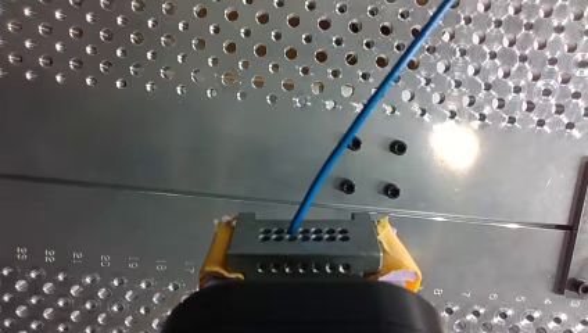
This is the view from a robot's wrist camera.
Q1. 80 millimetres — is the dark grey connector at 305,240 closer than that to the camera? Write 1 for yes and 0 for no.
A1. 0

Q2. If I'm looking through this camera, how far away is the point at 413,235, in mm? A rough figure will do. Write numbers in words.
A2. Two hundred ninety-four millimetres.

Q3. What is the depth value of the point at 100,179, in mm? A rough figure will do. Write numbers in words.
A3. Two hundred eighty-nine millimetres.

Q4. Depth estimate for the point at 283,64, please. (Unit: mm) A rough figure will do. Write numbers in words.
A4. Two hundred seventy-four millimetres.

